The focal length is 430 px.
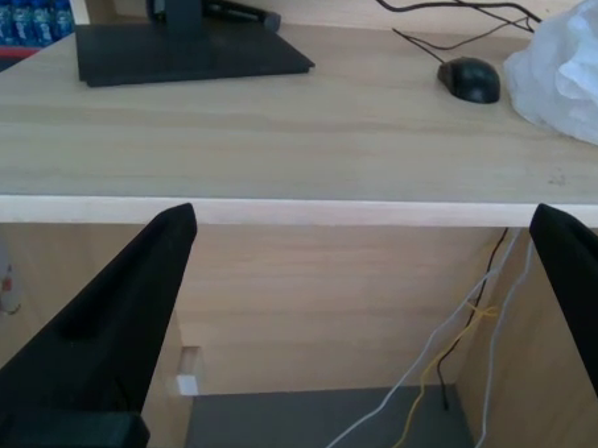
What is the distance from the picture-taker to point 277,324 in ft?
3.332

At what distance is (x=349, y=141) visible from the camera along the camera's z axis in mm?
343

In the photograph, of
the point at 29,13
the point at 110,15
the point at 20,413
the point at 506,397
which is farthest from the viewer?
the point at 29,13

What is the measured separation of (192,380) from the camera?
3.450 feet

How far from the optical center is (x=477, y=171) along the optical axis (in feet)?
1.017

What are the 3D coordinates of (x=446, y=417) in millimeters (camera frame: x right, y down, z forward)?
(387, 508, 1086)

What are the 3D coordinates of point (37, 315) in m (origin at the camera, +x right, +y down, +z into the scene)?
(-0.255, 0.091, 0.441)

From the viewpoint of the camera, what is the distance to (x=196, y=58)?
44.7 centimetres

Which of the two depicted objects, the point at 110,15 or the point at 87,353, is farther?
the point at 110,15

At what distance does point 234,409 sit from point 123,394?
1.132 metres

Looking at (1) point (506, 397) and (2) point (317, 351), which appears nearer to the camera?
(1) point (506, 397)

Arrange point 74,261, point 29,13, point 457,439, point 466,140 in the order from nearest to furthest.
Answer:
point 466,140, point 74,261, point 457,439, point 29,13

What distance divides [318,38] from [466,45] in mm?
212

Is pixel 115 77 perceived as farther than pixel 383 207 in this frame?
Yes

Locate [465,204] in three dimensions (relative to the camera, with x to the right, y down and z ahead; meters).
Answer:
(0.111, -0.012, 0.280)

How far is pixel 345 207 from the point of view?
282 millimetres

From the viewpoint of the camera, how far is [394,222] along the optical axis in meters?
0.288

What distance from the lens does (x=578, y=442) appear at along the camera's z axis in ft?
2.274

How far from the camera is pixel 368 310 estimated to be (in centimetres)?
98.7

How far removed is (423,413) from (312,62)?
38.15 inches

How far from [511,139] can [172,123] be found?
0.925ft

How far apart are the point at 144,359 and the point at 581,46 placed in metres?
0.351
